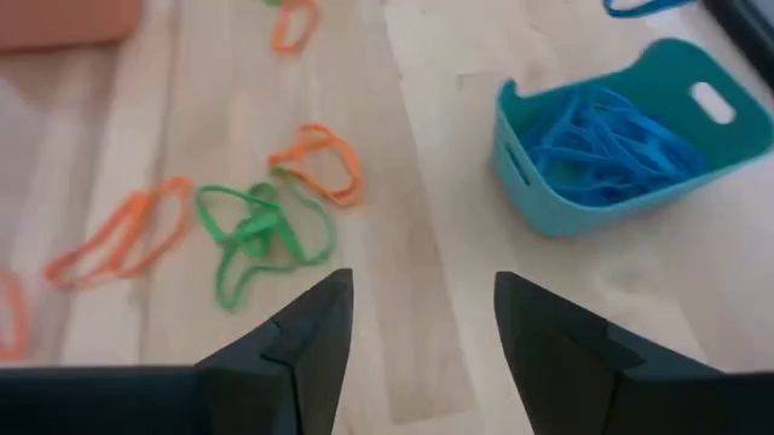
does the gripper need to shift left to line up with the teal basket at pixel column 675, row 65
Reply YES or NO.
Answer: NO
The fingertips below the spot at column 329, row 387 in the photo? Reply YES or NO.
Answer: NO
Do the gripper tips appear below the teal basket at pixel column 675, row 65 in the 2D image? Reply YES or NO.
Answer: YES
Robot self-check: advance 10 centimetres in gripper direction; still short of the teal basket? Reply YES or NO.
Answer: YES
